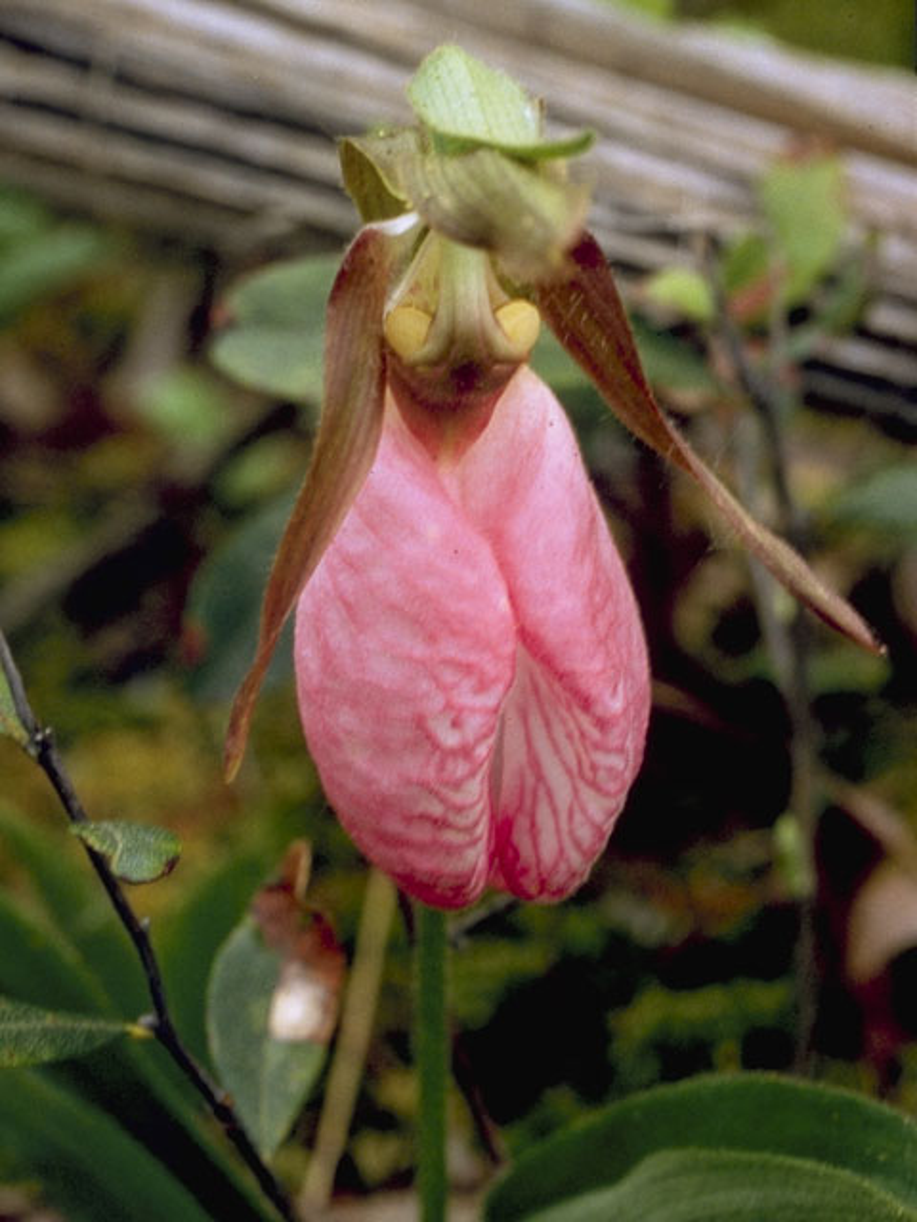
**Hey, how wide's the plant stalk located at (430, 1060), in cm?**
0.4

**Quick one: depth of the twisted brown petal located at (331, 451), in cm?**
22.3

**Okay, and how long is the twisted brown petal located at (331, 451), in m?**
0.061

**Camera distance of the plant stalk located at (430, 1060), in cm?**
25.2

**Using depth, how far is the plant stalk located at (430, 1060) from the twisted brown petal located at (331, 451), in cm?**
7.8

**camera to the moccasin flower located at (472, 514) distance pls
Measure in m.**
0.232

